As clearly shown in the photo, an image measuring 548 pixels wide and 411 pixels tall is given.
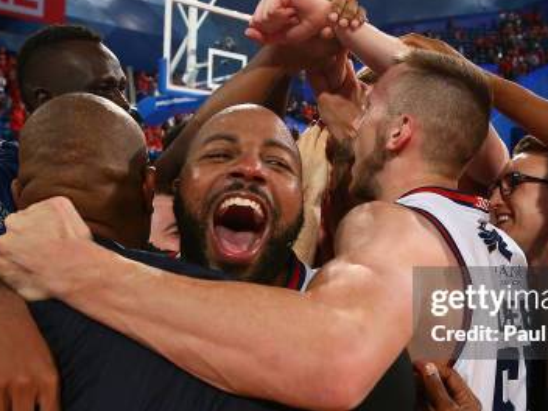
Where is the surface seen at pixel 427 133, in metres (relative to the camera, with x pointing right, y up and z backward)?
(0.43, 0.20, -1.99)

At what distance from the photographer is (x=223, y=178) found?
2.09 meters

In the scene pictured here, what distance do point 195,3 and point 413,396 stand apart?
11972mm

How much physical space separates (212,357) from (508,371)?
3.05ft

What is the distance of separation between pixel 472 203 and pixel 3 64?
1733 centimetres

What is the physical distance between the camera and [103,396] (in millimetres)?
1188

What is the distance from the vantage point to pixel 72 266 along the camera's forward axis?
3.99ft

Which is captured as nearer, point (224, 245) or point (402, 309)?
point (402, 309)

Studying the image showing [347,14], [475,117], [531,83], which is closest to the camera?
[475,117]

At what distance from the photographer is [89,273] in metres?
1.21

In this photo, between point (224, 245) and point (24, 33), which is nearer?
point (224, 245)

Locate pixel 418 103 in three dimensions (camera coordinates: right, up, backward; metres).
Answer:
(0.41, 0.29, -2.03)

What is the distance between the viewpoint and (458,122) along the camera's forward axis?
78.6 inches

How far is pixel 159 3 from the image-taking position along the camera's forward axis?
850 inches

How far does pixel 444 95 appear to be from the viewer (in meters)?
2.03

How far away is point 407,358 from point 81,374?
1.92 ft

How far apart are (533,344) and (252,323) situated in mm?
1128

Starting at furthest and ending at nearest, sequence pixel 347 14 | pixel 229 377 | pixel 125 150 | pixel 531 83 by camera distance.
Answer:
pixel 531 83, pixel 347 14, pixel 125 150, pixel 229 377

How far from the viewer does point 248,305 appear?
3.86 feet

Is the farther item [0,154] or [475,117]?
[0,154]

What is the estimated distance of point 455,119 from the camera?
200 centimetres

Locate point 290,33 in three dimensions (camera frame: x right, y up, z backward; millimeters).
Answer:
(58, 595, -2500)

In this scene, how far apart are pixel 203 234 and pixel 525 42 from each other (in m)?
23.9
